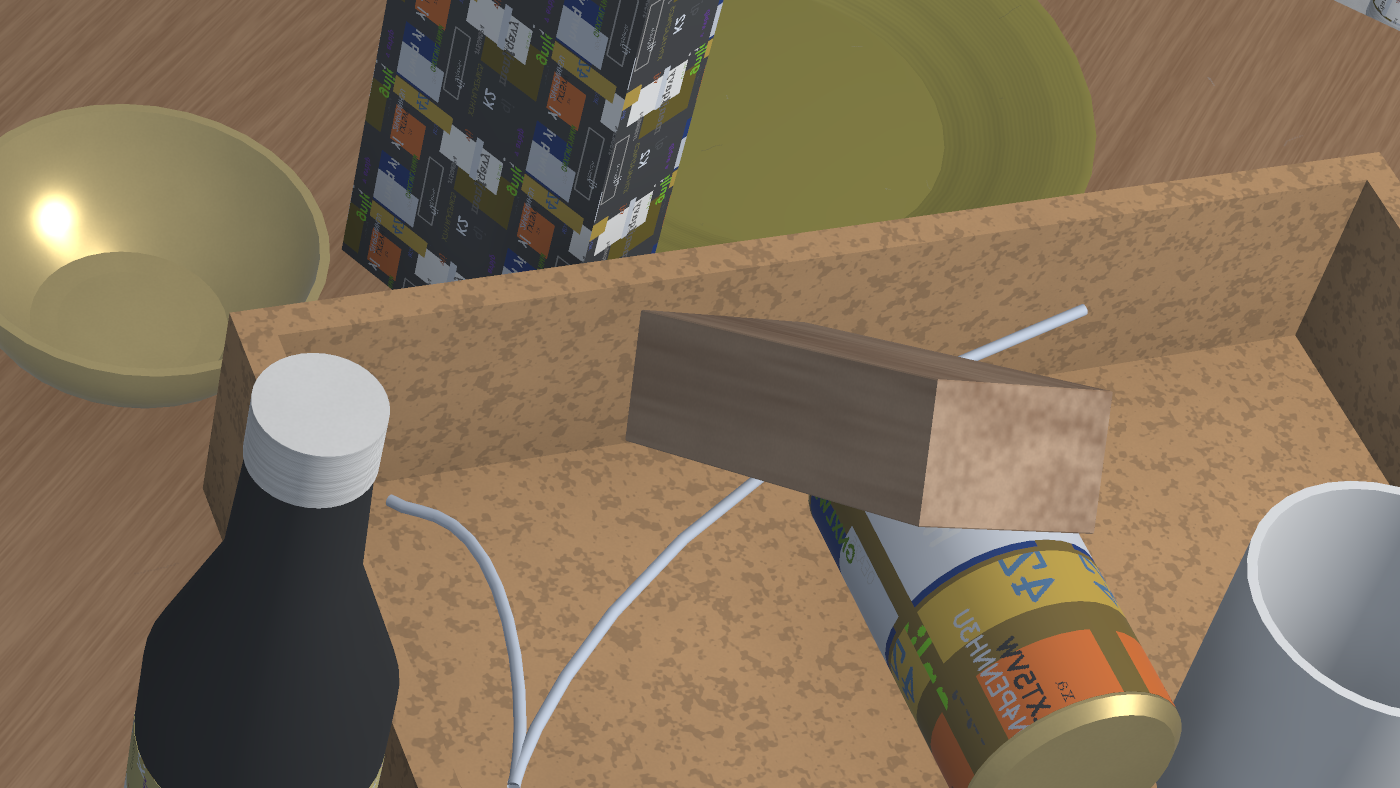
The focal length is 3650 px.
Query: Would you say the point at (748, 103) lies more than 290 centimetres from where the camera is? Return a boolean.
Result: False
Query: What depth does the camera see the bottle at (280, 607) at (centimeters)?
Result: 81.0 centimetres.
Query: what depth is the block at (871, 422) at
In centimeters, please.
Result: 92.8 centimetres.
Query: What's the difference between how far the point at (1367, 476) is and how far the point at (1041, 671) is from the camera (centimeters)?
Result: 17.0 centimetres.
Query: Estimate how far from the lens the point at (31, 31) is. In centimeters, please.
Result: 118.2 centimetres.
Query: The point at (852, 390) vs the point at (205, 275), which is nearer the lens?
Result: The point at (852, 390).
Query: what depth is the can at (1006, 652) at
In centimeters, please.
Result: 99.7 centimetres.
